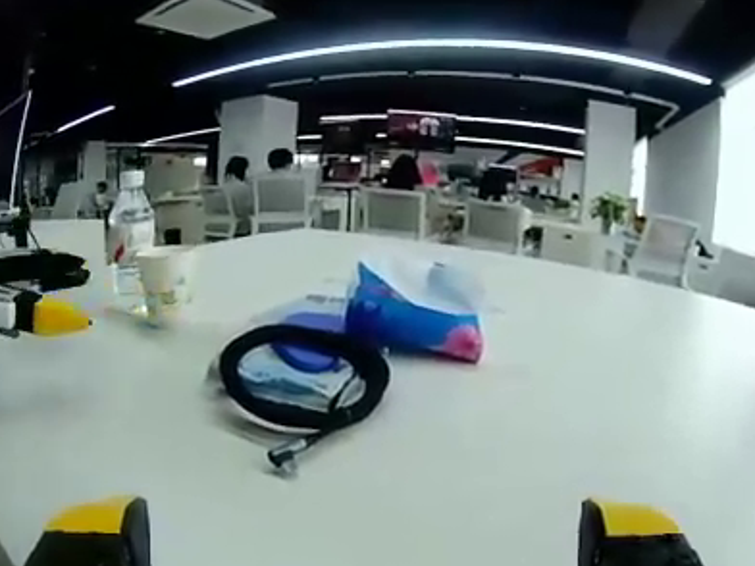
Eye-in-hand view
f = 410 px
Which object, the blue-and-white tissue pack at pixel [416, 307] or the white paper cup at pixel [168, 268], has the smaller real-world dimensions?
=> white paper cup
With the blue-and-white tissue pack at pixel [416, 307] as the goal, is the required motion of the white paper cup at pixel [168, 268] to the left or to the right in the image?
=> right
